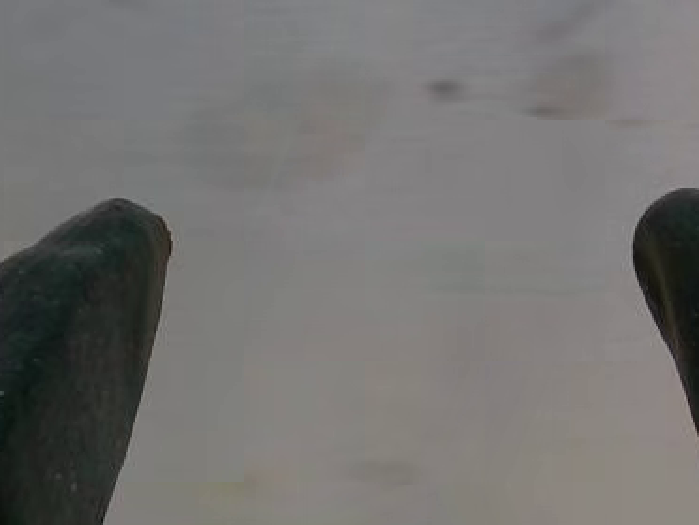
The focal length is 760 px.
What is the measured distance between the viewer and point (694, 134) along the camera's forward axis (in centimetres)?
23.7

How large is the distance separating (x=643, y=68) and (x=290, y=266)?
0.148 metres

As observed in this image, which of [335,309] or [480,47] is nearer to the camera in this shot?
[480,47]

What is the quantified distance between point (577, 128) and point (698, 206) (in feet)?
0.527

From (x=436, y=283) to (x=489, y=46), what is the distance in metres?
0.091

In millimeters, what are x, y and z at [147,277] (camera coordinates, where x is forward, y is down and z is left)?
(92, 2, 24)

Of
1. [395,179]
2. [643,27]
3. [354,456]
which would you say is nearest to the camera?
[643,27]

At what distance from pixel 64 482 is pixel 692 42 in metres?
0.217

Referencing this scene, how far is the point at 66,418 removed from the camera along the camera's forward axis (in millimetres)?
70

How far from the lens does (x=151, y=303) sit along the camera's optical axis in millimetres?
94

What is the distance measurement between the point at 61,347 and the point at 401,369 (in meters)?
0.251

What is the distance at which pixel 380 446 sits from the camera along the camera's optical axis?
13.18 inches

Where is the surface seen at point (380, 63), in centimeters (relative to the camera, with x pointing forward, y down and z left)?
(25.5, -6.8, -1.0)

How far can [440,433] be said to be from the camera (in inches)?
12.63

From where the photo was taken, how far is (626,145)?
24.5 cm

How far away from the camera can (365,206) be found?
283 mm

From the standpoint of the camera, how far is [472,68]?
24.7 centimetres

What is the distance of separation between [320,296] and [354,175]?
0.179 feet

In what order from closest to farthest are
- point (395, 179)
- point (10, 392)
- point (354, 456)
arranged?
point (10, 392) < point (395, 179) < point (354, 456)

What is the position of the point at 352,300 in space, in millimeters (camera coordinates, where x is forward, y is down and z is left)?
(303, 14, -1)

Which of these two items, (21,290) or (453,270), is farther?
(453,270)

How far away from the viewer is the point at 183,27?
0.874ft
